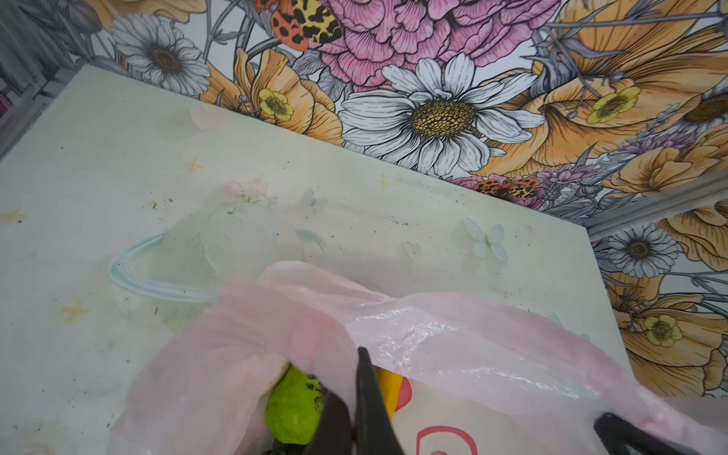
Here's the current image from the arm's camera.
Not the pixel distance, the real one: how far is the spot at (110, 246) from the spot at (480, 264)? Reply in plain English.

Measured in 3D, the distance from the spot at (110, 246) to the spot at (480, 264) is 59.4 cm.

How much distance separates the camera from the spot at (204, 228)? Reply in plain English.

The spot at (204, 228) appears at a camera distance of 37.1 cm.

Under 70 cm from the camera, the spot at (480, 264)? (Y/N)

Y.

